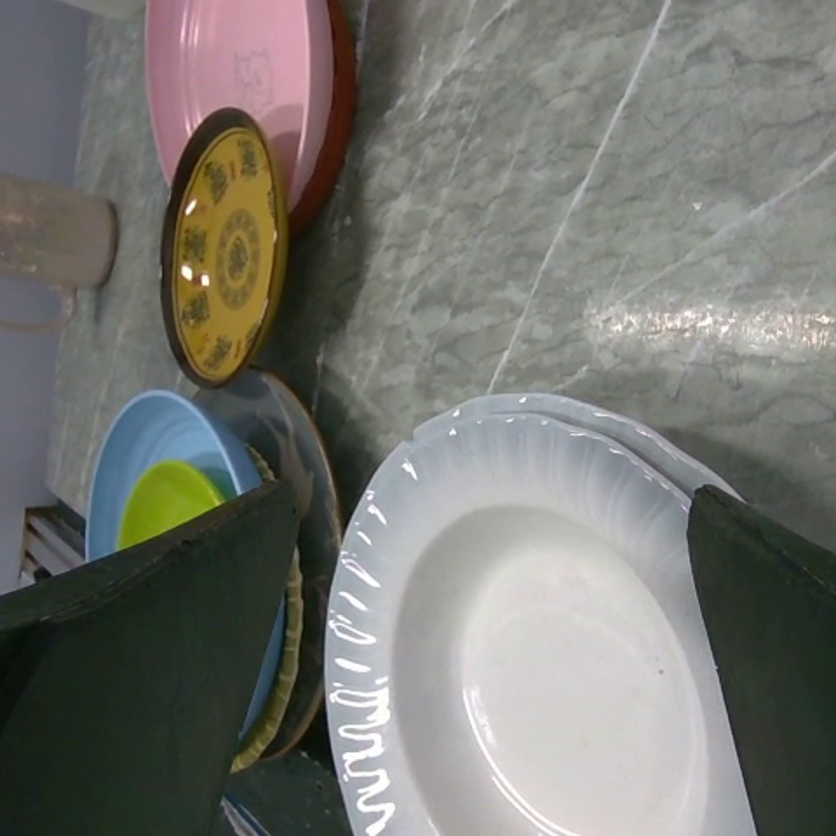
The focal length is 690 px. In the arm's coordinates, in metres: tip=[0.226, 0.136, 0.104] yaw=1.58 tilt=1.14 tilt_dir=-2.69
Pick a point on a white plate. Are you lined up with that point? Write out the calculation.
White plate: at (523, 680)
Spot straight below the gripper: (625, 495)
Gap right in the picture ≈ -0.064 m
Gap up in the picture ≈ -0.066 m
Picture right, in the arm's axes = (cos(yaw), sin(yaw)) = (cos(1.58), sin(1.58)) = (-0.009, 1.000)
Picture up, in the arm's axes = (-sin(yaw), cos(yaw)) = (-1.000, -0.009)
Move = gap right × picture right + gap up × picture up = -0.064 × (-0.009, 1.000) + (-0.066) × (-1.000, -0.009) = (0.067, -0.063) m
Target = tip + move = (0.226, 0.136) + (0.067, -0.063) = (0.293, 0.073) m
Length of the move = √(0.067² + (-0.063)²) = 0.092 m
Lined up (within 0.02 m)? 0.092 ≥ 0.02, so no
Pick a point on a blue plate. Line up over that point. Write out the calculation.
Blue plate: at (159, 427)
Spot straight below the gripper: (625, 495)
Gap right in the picture ≈ -0.311 m
Gap up in the picture ≈ 0.033 m
Picture right, in the arm's axes = (cos(yaw), sin(yaw)) = (cos(1.58), sin(1.58)) = (-0.009, 1.000)
Picture up, in the arm's axes = (-sin(yaw), cos(yaw)) = (-1.000, -0.009)
Move = gap right × picture right + gap up × picture up = -0.311 × (-0.009, 1.000) + 0.033 × (-1.000, -0.009) = (-0.030, -0.311) m
Target = tip + move = (0.226, 0.136) + (-0.030, -0.311) = (0.196, -0.175) m
Length of the move = √((-0.030)² + (-0.311)²) = 0.312 m
Lined up before moving (within 0.02 m)? 0.312 ≥ 0.02, so no
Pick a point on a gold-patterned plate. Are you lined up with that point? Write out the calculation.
Gold-patterned plate: at (225, 234)
Spot straight below the gripper: (625, 495)
Gap right in the picture ≈ -0.277 m
Gap up in the picture ≈ 0.145 m
Picture right, in the arm's axes = (cos(yaw), sin(yaw)) = (cos(1.58), sin(1.58)) = (-0.009, 1.000)
Picture up, in the arm's axes = (-sin(yaw), cos(yaw)) = (-1.000, -0.009)
Move = gap right × picture right + gap up × picture up = -0.277 × (-0.009, 1.000) + 0.145 × (-1.000, -0.009) = (-0.143, -0.278) m
Target = tip + move = (0.226, 0.136) + (-0.143, -0.278) = (0.083, -0.142) m
Length of the move = √((-0.143)² + (-0.278)²) = 0.313 m
Lined up (within 0.02 m)? 0.313 ≥ 0.02, so no
